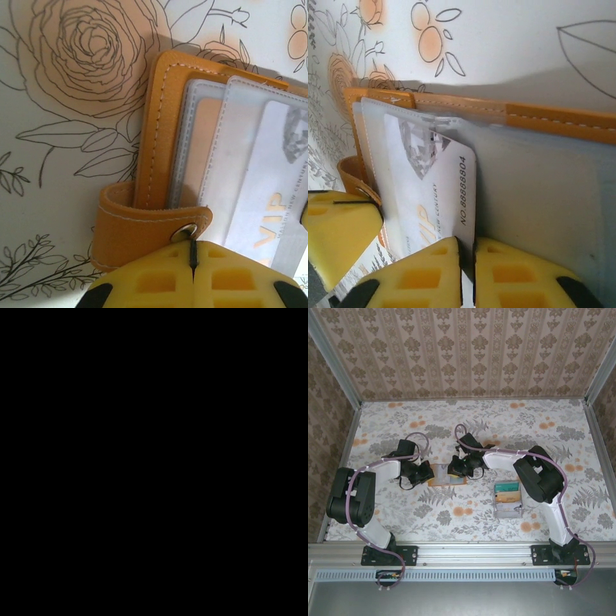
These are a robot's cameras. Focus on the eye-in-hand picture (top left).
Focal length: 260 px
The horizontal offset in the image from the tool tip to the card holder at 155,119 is 11 mm left.
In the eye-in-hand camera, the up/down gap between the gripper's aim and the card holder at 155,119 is 49 mm up.
